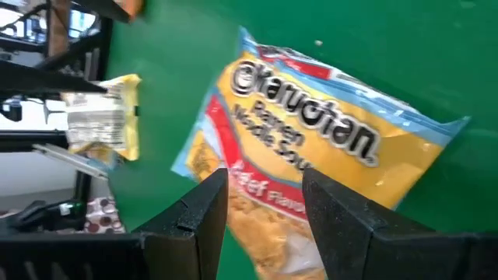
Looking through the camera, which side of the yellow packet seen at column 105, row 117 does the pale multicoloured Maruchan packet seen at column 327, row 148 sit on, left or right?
right
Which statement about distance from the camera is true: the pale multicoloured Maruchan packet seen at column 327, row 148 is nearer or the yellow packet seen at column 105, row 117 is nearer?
the pale multicoloured Maruchan packet is nearer
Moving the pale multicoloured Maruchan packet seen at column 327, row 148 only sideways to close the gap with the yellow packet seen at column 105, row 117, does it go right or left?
left
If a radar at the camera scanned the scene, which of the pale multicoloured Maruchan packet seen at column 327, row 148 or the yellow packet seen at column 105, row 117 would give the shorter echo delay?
the pale multicoloured Maruchan packet
